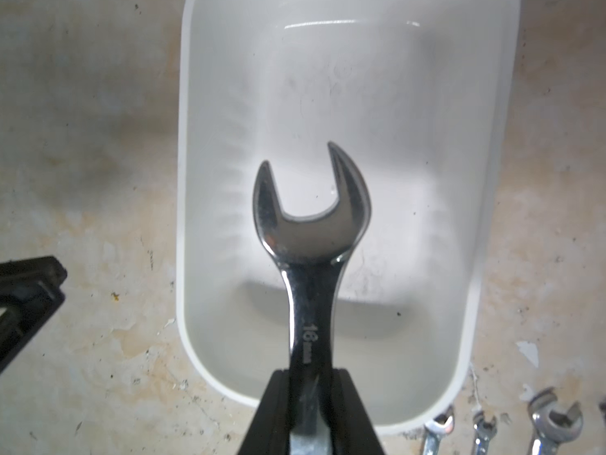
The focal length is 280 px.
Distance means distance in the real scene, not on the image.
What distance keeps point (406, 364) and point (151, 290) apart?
213mm

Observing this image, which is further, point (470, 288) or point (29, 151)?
point (29, 151)

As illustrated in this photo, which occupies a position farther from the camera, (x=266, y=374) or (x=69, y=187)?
(x=69, y=187)

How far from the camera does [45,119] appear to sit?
0.244m

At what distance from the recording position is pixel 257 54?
20.6 centimetres

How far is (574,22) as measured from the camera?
17.2 centimetres

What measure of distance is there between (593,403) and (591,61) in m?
0.206

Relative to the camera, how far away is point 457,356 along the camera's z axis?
0.439 feet

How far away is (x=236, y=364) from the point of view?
166 millimetres

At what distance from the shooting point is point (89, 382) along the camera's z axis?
263mm

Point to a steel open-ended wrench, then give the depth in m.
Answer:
[310,226], 0.082 m

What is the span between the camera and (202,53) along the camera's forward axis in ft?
0.502

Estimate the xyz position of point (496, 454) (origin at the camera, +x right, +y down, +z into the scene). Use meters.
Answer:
(0.141, 0.155, 0.203)

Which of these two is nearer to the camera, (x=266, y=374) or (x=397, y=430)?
(x=397, y=430)

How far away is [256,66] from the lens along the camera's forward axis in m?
0.207

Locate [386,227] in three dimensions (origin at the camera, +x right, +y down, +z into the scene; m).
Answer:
(0.059, 0.000, 0.197)

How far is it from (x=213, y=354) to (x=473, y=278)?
143 millimetres

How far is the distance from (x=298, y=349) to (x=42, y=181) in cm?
30.6
